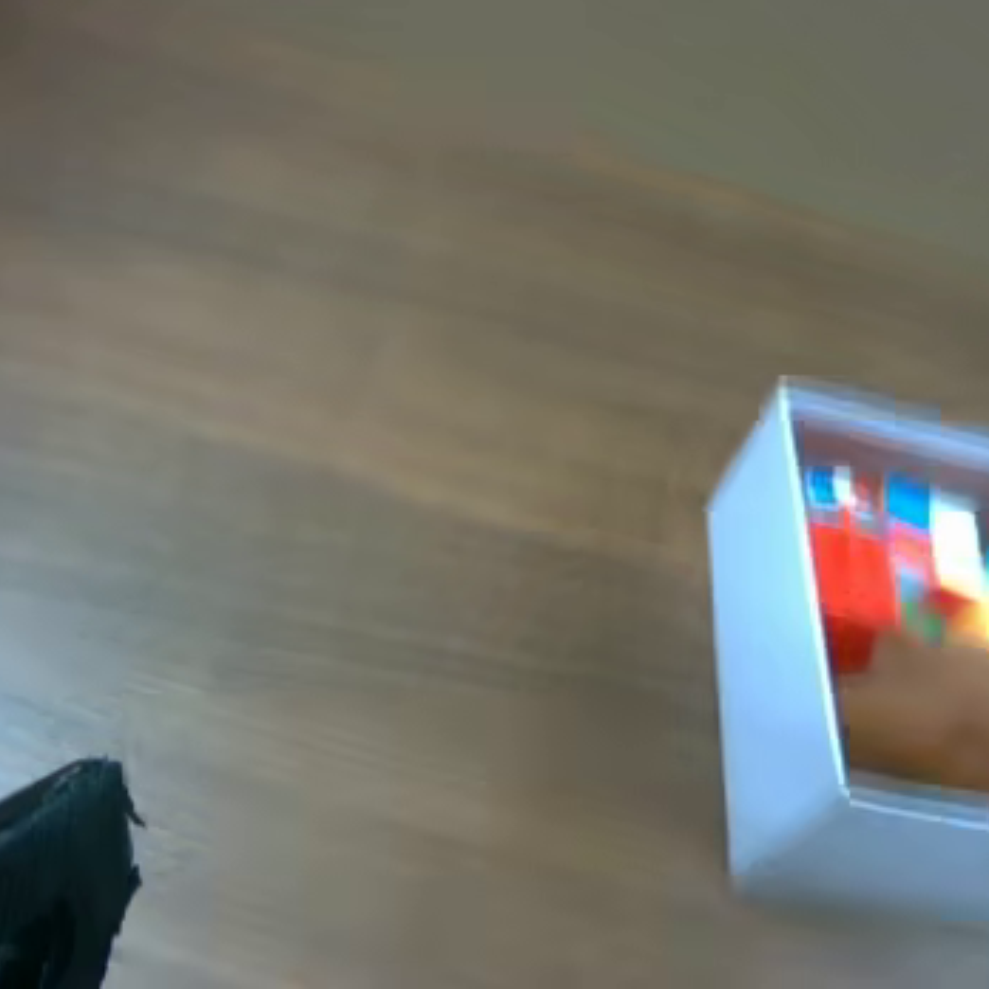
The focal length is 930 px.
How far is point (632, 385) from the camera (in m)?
0.529
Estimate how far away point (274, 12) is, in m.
0.662
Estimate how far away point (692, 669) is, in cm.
41.6
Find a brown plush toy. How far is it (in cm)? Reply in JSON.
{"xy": [947, 714], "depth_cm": 35.4}
